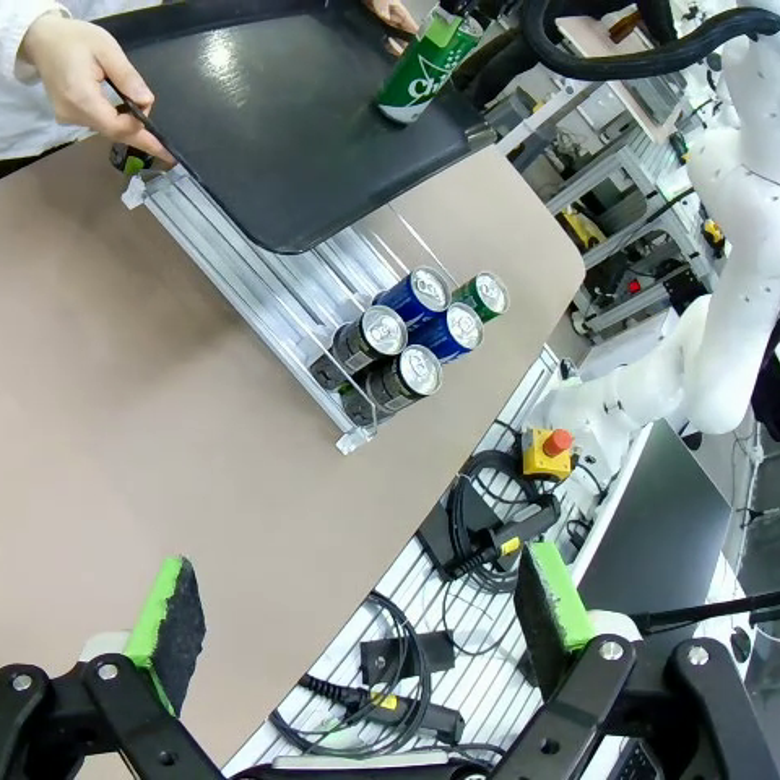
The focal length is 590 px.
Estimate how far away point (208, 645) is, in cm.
50.9
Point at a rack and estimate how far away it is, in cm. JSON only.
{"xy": [294, 299], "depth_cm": 66.8}
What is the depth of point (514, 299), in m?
0.882
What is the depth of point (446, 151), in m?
0.631
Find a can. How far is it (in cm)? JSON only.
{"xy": [371, 340], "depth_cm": 54.5}
